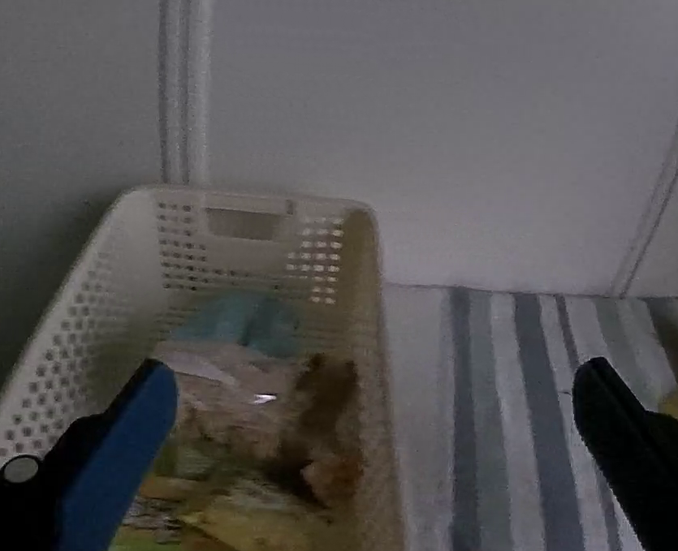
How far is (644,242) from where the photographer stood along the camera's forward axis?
0.450 meters

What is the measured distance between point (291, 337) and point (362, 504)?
0.132 metres

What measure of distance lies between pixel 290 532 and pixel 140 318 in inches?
9.51

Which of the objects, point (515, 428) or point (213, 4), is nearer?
point (213, 4)

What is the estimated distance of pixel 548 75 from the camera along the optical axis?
0.348m

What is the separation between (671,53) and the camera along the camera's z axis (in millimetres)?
327

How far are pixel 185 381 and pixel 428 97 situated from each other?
0.879 feet

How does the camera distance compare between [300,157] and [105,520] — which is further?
[300,157]

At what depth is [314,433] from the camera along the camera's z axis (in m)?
0.252

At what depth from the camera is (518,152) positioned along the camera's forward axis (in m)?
0.391

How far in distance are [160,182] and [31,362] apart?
0.218 meters

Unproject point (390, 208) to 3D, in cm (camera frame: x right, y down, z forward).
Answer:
(4.4, -5.7, 42.4)

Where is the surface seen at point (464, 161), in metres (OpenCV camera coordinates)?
(0.102, -0.093, 0.397)

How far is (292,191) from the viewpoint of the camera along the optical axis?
0.415 metres

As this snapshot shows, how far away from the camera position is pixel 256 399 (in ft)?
0.820

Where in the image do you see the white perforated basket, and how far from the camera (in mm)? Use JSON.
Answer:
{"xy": [117, 311], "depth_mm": 345}

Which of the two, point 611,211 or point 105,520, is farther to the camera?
point 611,211

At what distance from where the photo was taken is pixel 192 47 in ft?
1.100
